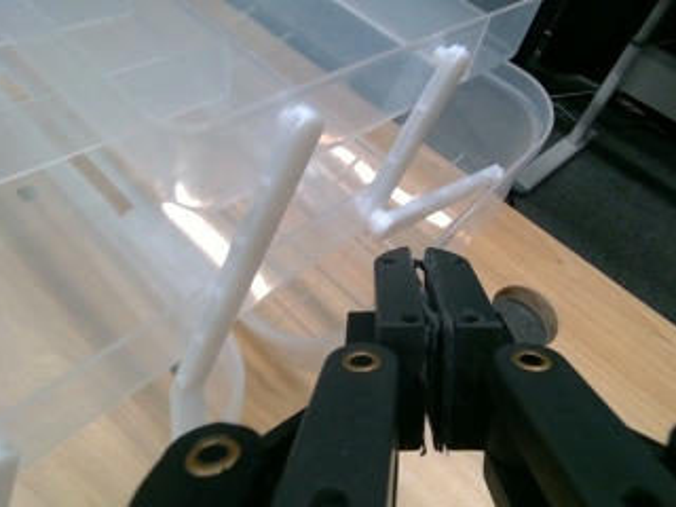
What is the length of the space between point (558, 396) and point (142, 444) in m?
0.229

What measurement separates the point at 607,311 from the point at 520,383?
1.016 feet

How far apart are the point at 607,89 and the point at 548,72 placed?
449 millimetres

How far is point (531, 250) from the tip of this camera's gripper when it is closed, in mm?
271

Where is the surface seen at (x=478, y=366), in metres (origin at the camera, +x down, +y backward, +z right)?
(0.020, -0.077, 0.024)

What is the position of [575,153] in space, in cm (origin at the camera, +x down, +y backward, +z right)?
(-33.0, -144.0, 78.2)

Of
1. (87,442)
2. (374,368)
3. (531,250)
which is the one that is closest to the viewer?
(374,368)

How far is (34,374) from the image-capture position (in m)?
0.248

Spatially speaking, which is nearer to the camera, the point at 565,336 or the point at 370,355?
the point at 370,355

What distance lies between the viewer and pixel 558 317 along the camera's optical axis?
31.2cm

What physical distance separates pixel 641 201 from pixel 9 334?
159.6 cm

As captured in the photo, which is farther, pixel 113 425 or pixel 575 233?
pixel 575 233

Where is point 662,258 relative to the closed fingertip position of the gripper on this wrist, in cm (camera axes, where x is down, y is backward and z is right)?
(0.7, -112.2, 91.3)

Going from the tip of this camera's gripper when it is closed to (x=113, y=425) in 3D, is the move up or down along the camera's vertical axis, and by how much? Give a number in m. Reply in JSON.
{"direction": "down", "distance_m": 0.078}

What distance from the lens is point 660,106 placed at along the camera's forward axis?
4.034 ft

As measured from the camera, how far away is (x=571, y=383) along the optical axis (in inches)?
2.47

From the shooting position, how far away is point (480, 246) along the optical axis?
0.344 m

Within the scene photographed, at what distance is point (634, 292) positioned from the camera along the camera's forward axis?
3.776 feet

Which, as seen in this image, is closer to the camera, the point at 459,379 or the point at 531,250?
the point at 459,379

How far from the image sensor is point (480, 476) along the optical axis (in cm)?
24.2

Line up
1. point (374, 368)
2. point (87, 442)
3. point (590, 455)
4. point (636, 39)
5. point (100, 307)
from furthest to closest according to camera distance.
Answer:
point (636, 39) > point (100, 307) > point (87, 442) > point (374, 368) > point (590, 455)

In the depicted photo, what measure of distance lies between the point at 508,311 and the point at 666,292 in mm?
1140

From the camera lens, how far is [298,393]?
0.860 feet

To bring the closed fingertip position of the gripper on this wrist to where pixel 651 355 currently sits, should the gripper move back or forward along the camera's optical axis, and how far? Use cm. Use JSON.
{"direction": "forward", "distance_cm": 19.1}

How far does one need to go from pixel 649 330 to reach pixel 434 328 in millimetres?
316

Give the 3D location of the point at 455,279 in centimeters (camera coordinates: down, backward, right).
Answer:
(0.6, -9.4, 2.5)

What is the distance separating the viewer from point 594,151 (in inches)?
58.34
